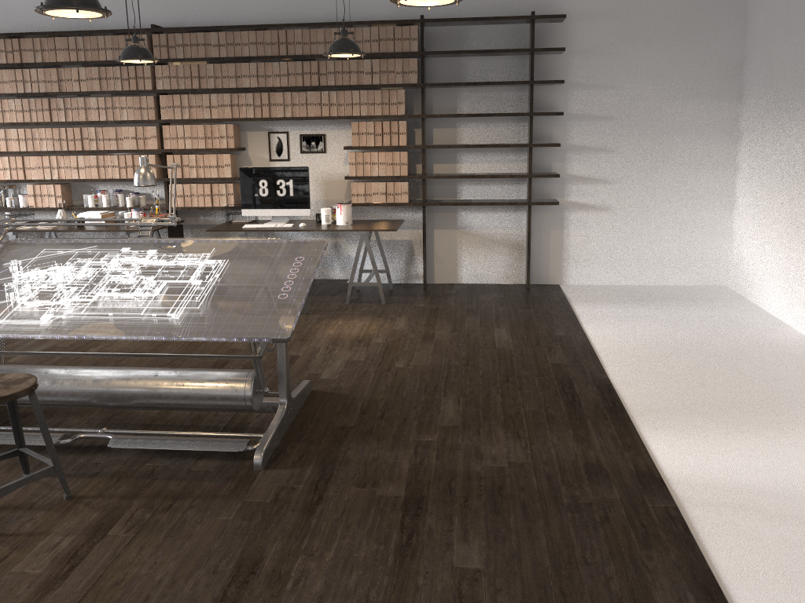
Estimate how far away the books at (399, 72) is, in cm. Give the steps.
Edges: (399, 58), (399, 84)
True size: about 23.2 cm
Size in the image = 84 - 58 = 26 px
Focal length: about 700 px
Depth = focal length * true size / size in the image = 700 * 23.2 / 26 = 624.6 cm
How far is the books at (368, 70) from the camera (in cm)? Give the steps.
Edges: (367, 59), (367, 84)
True size: about 23.2 cm
Size in the image = 84 - 59 = 25 px
Depth = focal length * true size / size in the image = 700 * 23.2 / 25 = 649.6 cm
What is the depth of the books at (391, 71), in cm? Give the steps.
Edges: (391, 58), (391, 84)
True size: about 23.3 cm
Size in the image = 84 - 58 = 26 px
Depth = focal length * true size / size in the image = 700 * 23.3 / 26 = 627.3 cm
